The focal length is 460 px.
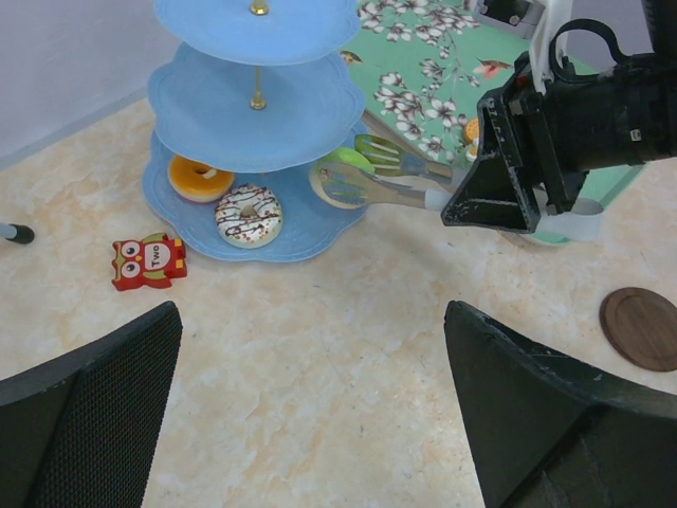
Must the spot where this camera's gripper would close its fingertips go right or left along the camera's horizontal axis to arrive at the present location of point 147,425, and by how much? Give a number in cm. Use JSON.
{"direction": "left", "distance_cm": 4.1}

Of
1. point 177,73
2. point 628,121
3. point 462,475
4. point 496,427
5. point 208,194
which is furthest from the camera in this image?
point 208,194

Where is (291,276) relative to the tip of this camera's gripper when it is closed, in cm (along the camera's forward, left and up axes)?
(32.1, 4.0, -0.4)

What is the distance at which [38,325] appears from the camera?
41.5 cm

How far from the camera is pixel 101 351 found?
0.097 meters

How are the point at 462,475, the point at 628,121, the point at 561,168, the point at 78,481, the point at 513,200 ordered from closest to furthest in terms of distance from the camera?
the point at 78,481
the point at 628,121
the point at 561,168
the point at 513,200
the point at 462,475

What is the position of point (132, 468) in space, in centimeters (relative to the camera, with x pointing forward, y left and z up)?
(10.8, 5.0, -5.2)

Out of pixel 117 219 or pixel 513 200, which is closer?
pixel 513 200

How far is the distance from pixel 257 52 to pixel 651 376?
0.468 m

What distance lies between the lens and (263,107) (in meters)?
0.441

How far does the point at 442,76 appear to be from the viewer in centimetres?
64.0

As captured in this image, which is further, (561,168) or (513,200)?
(513,200)

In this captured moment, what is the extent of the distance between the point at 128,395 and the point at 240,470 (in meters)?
0.311

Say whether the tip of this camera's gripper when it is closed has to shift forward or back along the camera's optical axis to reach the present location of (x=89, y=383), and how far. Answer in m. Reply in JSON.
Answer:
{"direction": "back", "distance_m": 0.063}

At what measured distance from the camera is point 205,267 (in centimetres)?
46.3

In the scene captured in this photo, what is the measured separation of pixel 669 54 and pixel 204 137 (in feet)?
1.092

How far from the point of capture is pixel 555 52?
28.1 centimetres

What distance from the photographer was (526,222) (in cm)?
32.4

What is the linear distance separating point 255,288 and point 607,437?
40.9 centimetres

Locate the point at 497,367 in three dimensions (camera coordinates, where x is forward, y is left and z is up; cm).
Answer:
(10.8, -3.7, -2.6)

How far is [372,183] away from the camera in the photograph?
0.431 m

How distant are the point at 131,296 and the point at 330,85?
0.288 metres

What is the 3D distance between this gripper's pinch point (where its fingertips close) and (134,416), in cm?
6.1

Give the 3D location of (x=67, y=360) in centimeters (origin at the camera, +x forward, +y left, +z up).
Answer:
(9.4, 5.8, -2.3)

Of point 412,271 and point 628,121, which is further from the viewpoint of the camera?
point 412,271

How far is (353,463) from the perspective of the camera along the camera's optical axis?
39.0 centimetres

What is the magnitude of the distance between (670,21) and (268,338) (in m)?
0.362
